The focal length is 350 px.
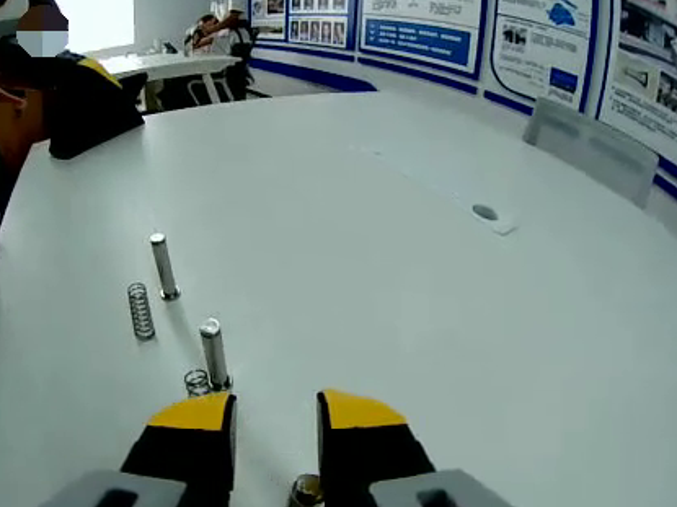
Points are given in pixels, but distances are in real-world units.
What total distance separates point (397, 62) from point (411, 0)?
530 millimetres

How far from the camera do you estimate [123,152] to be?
49.1 centimetres

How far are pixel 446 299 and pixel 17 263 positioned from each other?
16.98 inches

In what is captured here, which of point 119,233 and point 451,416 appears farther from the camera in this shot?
point 119,233

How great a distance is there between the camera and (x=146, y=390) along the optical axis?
0.603 ft

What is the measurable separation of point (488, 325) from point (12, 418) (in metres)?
0.373

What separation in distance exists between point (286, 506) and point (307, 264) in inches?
8.21

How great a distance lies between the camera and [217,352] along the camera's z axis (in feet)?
0.581

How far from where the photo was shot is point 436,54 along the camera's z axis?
2.087 m

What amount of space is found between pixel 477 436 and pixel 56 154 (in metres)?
0.719

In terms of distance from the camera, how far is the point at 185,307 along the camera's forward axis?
9.78 inches

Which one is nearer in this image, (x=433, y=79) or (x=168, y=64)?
(x=168, y=64)

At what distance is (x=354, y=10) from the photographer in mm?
2435

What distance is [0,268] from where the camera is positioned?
23.0 centimetres

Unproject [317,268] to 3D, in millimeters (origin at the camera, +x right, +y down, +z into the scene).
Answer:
(-19, 13, 311)

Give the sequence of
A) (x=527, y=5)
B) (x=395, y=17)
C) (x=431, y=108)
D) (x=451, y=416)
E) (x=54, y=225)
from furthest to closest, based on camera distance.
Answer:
(x=395, y=17) → (x=527, y=5) → (x=431, y=108) → (x=54, y=225) → (x=451, y=416)

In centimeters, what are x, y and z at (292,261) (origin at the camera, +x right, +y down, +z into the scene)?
(-4.1, 0.8, 31.3)

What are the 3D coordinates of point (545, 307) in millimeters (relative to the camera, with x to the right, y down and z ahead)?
(213, 56, 303)

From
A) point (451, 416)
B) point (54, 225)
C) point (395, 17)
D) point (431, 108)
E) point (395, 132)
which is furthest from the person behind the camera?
point (395, 17)

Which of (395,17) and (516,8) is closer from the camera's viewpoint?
(516,8)

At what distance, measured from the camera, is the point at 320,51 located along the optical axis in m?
2.951

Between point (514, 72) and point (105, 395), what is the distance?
7.601 feet

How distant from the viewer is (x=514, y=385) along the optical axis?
22.7 cm
